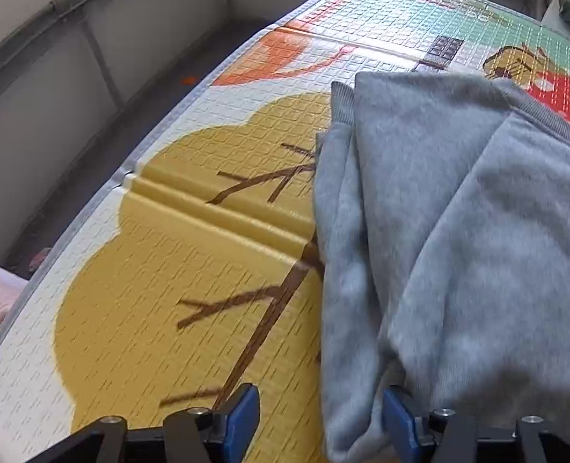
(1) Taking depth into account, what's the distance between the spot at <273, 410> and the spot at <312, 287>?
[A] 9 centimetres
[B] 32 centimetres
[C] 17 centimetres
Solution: [A] 9 centimetres
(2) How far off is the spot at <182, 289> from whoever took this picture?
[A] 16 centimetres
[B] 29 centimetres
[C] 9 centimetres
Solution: [B] 29 centimetres
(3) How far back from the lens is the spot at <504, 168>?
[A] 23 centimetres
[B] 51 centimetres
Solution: [A] 23 centimetres
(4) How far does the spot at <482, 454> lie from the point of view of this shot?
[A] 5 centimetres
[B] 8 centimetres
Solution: [B] 8 centimetres
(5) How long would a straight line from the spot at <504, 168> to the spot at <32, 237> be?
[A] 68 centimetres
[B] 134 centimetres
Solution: [B] 134 centimetres
